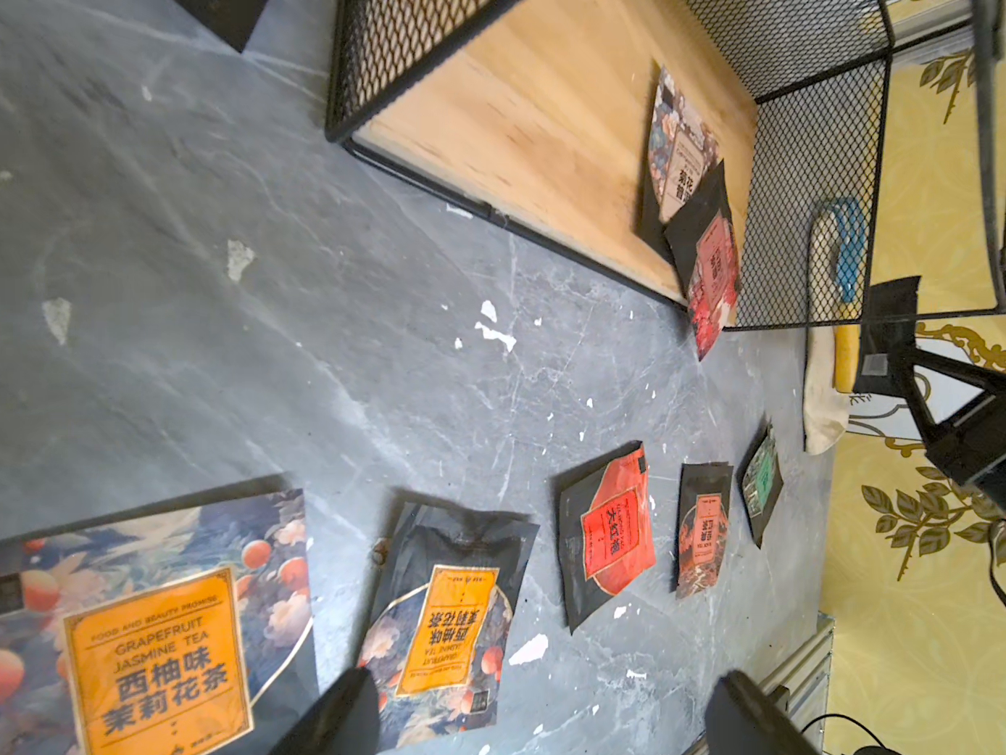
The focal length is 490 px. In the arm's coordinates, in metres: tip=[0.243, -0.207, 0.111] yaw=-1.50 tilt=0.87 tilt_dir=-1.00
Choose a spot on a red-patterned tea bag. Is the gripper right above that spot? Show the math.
Red-patterned tea bag: pixel (714, 270)
Where the gripper would land: (318, 559)
Error right in the picture ≈ 0.240 m
Error up in the picture ≈ 0.119 m
Picture right, in the arm's axes = (cos(yaw), sin(yaw)) = (cos(-1.50), sin(-1.50)) = (0.071, -0.997)
Picture up, in the arm's axes = (-sin(yaw), cos(yaw)) = (0.997, 0.071)
Move = error right * picture right + error up * picture up = 0.240 * (0.071, -0.997) + 0.119 * (0.997, 0.071) = (0.136, -0.231) m
New position = tip + move = (0.243, -0.207) + (0.136, -0.231) = (0.379, -0.438) m
Length of the move = sqrt(0.136^2 + (-0.231)^2) = 0.268 m
Lined up (within 0.02 m)? 0.268 >= 0.02, so no
